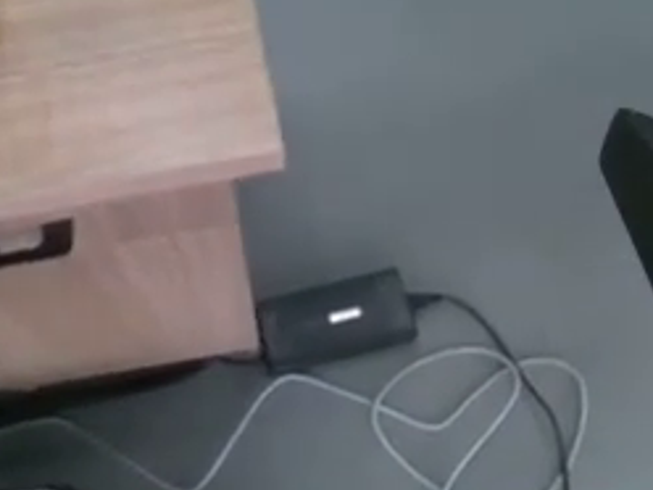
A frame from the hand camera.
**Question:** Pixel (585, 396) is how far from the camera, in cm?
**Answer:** 125.3 centimetres

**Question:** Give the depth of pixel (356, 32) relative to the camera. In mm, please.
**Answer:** 1420 millimetres

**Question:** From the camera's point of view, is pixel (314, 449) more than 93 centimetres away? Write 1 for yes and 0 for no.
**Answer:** 1

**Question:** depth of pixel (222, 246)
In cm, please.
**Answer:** 72.9 centimetres

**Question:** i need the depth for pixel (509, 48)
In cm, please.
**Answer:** 142.4 centimetres

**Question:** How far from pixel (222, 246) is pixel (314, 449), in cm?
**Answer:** 55.4 centimetres

